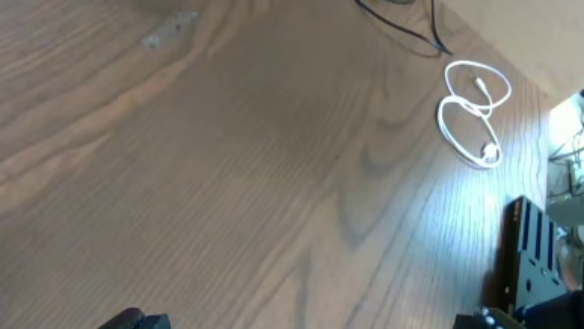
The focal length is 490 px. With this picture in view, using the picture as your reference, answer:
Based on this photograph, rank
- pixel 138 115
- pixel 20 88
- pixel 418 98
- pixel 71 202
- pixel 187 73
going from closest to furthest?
pixel 71 202 → pixel 20 88 → pixel 138 115 → pixel 187 73 → pixel 418 98

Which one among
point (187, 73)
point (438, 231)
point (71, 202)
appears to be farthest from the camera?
point (438, 231)

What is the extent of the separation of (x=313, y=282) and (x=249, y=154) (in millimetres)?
126

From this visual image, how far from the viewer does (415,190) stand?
0.531 m

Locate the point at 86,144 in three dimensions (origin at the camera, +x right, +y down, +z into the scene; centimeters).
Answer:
(-15.1, -1.5, 36.8)

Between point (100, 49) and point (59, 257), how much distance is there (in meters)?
0.189

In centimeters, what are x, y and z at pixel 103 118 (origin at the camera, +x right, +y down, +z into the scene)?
(-14.6, -3.6, 38.6)

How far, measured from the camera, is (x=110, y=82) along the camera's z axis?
1.339 ft

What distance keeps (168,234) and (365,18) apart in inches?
17.67

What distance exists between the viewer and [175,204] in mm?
377

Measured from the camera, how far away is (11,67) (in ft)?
1.217

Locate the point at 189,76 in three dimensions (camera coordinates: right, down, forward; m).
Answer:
(-0.093, -0.081, 0.454)

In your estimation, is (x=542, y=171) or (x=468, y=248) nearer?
(x=468, y=248)

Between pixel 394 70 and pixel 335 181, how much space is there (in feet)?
0.778

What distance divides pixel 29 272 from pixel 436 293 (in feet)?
1.127

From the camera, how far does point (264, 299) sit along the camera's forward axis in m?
0.372

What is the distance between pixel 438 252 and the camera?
0.497 meters

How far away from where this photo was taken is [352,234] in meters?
0.451

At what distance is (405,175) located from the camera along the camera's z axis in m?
0.536

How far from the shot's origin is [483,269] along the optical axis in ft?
1.701

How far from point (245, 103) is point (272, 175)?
80 millimetres

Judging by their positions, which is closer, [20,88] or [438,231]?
[20,88]

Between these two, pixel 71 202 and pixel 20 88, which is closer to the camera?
pixel 71 202
